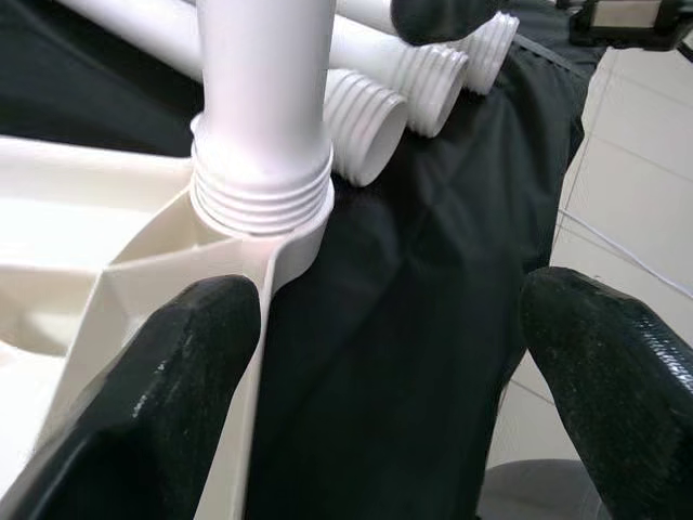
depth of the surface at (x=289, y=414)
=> 0.179 m
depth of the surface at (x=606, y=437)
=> 0.071 m
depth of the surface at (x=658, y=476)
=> 0.060 m
